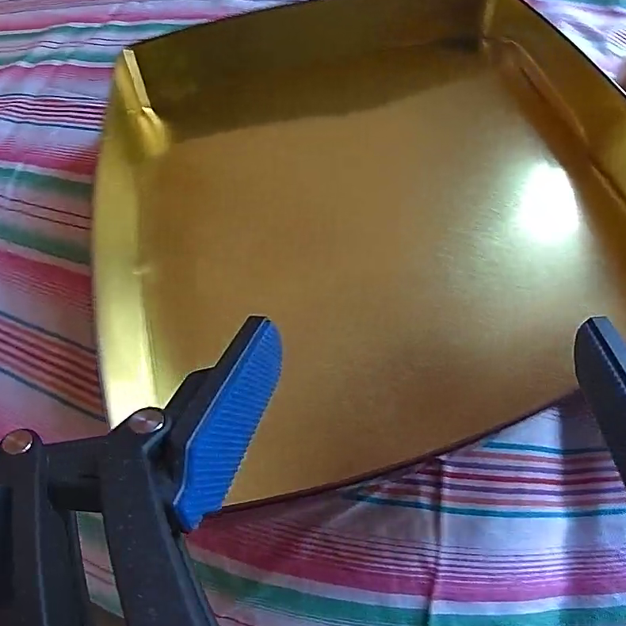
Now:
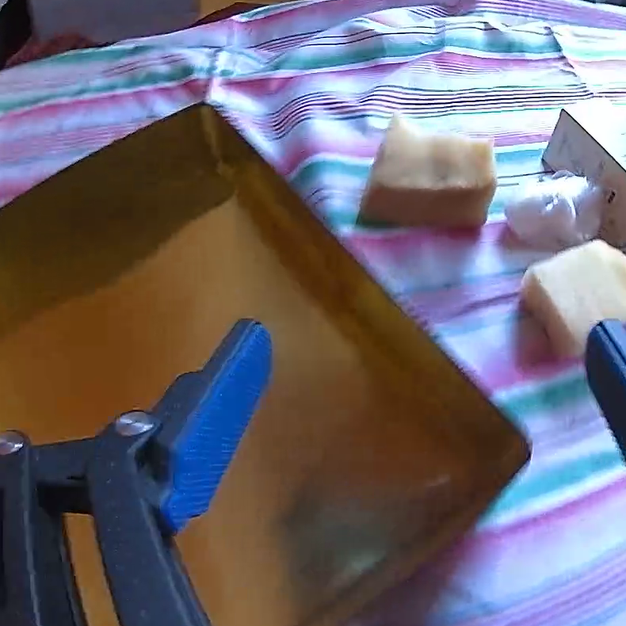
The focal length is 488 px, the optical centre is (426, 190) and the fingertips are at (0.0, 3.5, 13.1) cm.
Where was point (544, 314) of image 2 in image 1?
out of view
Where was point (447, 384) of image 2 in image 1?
out of view
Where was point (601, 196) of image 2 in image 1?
out of view
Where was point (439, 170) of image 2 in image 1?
out of view
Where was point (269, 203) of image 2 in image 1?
[533, 74]
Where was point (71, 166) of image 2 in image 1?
out of view
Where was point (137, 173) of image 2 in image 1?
[406, 27]
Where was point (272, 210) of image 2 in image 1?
[535, 80]
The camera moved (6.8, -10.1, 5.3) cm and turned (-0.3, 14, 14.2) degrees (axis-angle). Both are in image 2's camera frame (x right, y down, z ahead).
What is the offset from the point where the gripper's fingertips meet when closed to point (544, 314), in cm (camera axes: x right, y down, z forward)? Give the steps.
Match in image 1: out of view, so can't triangulate
Estimated depth: about 25.7 cm
Right of the camera: about 6.5 cm
Down from the camera: about 6.9 cm
Offset = (right, down, depth) - fingertips = (6.5, 6.9, 25.7) - (0.0, 3.5, 13.1) = (6.5, 3.4, 12.6) cm
Between the fingers? no
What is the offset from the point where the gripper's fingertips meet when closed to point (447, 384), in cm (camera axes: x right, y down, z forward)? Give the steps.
Match in image 1: out of view, so can't triangulate
Estimated depth: about 21.0 cm
Right of the camera: about 0.9 cm
Down from the camera: about 8.9 cm
Offset = (right, down, depth) - fingertips = (0.9, 8.9, 21.0) - (0.0, 3.5, 13.1) = (0.9, 5.4, 7.9) cm
Between the fingers? no
